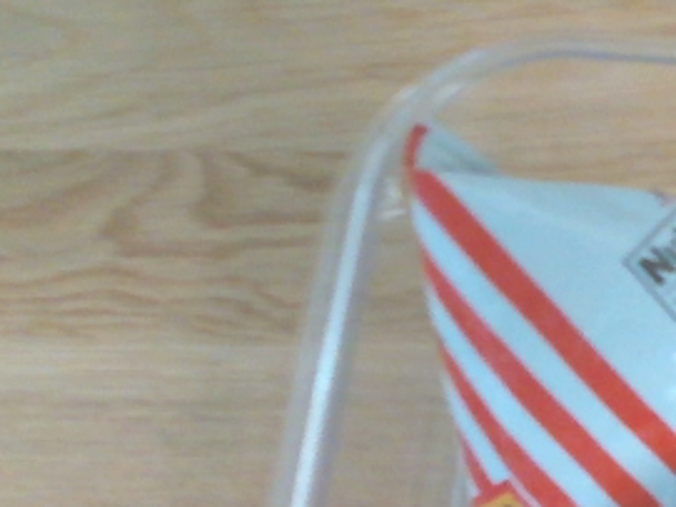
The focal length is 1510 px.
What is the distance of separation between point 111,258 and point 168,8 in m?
0.070

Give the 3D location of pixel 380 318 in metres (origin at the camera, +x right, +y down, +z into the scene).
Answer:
(0.011, 0.016, 0.381)

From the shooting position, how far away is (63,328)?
399 mm

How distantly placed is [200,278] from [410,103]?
0.231 ft

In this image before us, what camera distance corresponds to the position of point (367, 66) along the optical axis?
15.76 inches

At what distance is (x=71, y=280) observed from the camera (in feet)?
1.318

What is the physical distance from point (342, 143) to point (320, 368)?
0.195 feet

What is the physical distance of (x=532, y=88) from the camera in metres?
0.388

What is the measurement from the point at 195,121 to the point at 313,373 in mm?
76

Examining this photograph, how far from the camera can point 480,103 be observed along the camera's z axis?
39.0 cm

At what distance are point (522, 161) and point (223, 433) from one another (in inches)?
4.03

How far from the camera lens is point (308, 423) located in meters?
0.377

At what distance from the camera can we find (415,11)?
401 millimetres

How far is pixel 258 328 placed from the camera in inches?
15.25

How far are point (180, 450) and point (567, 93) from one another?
13.3 cm

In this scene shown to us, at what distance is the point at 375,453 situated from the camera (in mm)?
372

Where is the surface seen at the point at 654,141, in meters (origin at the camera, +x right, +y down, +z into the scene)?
(0.079, -0.028, 0.378)

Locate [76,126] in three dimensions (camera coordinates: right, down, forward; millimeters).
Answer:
(-69, -33, 413)
